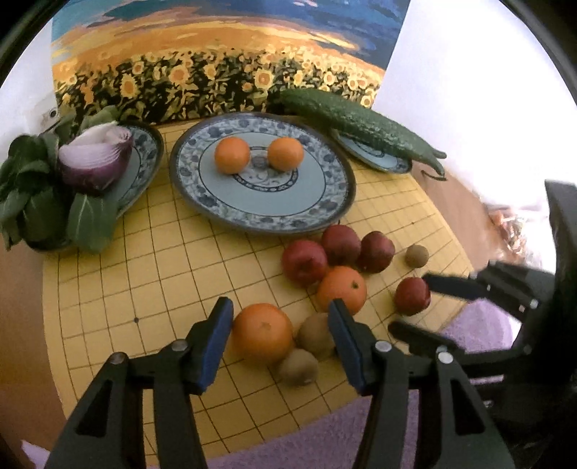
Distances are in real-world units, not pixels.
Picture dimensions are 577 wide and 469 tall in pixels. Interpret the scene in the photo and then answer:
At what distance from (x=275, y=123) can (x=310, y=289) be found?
0.199 m

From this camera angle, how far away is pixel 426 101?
0.291 metres

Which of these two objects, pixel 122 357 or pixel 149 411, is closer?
pixel 122 357

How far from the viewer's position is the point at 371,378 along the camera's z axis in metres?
0.061

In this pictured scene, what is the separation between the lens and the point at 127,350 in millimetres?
105

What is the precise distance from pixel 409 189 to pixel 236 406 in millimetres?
316

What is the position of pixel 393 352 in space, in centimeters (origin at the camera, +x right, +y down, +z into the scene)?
(4.3, 4.0, 6.8)

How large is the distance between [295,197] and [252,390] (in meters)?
0.155

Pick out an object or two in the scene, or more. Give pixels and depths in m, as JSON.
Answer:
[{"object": "big blue plate", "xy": [325, 202], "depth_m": 0.191}, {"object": "yellow gridded board", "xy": [152, 274], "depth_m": 0.134}]

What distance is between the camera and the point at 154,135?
0.590 feet

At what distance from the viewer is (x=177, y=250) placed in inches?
5.83

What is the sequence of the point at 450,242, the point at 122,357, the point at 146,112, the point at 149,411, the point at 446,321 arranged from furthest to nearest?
the point at 450,242, the point at 146,112, the point at 446,321, the point at 149,411, the point at 122,357

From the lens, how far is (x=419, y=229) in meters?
0.226

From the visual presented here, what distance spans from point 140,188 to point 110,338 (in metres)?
0.115

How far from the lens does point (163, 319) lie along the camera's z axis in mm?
122

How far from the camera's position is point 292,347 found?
0.117 meters

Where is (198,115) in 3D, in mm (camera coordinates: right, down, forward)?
(-105, -171, 239)

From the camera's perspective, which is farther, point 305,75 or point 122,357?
point 305,75
